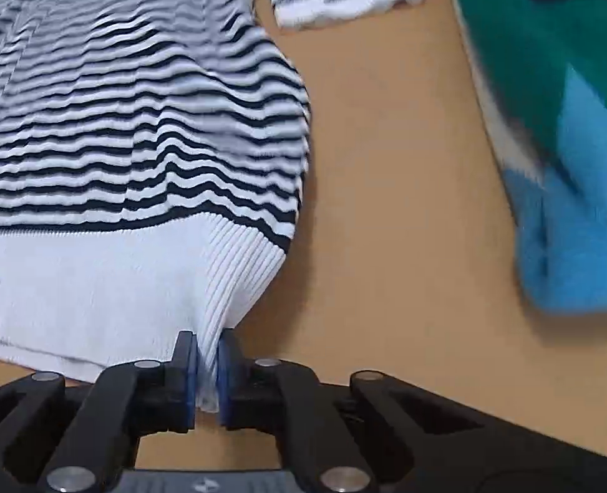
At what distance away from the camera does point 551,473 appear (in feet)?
0.188

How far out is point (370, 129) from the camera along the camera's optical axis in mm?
248

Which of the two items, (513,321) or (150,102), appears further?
(150,102)

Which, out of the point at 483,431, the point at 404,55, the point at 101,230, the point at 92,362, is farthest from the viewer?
the point at 404,55

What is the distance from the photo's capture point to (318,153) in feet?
0.803

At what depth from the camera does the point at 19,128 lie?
265 millimetres

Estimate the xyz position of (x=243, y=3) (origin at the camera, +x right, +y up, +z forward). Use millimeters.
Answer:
(-35, 165, 287)

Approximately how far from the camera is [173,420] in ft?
0.293

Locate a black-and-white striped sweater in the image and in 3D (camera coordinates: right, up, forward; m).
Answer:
[100,128], at (-0.115, 0.069, 0.246)

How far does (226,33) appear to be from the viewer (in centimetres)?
27.3

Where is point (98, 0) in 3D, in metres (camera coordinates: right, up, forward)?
(-0.160, 0.205, 0.322)

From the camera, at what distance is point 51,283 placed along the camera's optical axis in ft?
0.657

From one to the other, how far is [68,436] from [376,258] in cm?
17.1

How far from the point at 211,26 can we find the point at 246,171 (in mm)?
130

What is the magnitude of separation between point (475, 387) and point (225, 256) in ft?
0.389

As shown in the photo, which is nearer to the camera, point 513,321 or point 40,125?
point 513,321

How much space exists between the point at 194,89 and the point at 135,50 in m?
0.072

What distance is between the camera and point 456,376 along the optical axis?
0.620ft
